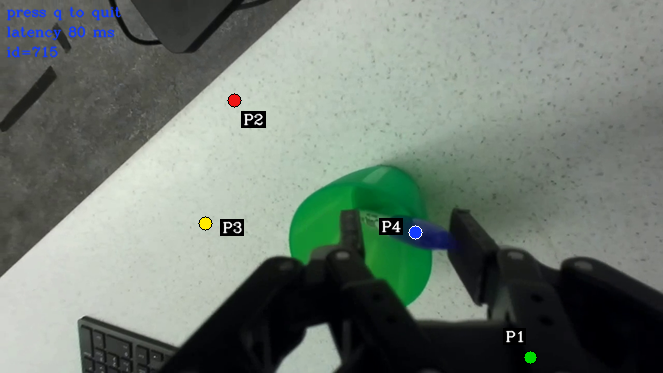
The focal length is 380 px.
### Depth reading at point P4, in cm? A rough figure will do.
16

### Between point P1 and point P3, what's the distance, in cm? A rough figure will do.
30

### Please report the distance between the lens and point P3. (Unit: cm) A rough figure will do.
33

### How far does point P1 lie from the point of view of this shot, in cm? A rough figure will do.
8

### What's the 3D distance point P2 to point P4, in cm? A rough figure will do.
19

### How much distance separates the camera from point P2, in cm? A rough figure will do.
28

